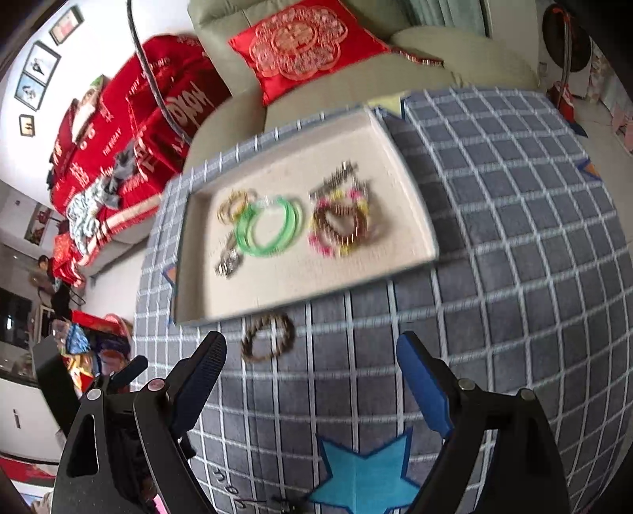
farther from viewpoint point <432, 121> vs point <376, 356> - Point <432, 121>
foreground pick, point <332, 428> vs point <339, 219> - Point <332, 428>
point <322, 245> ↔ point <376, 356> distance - 0.114 metres
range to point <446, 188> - 0.204 metres
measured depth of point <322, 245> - 0.234 metres
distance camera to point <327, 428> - 0.184 metres
